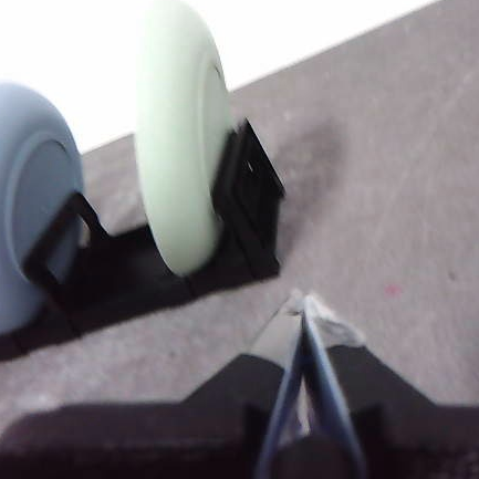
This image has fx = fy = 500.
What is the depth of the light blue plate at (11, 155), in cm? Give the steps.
Actual span ≈ 18.9 cm
Edges: (12, 84), (12, 331)
Span in pixels = 331 - 84 = 247 px
Depth = focal length * actual span / span in pixels = 500 * 18.9 / 247 = 38.3 cm
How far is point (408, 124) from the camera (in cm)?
47.2
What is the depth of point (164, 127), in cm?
28.6
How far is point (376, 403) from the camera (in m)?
0.079
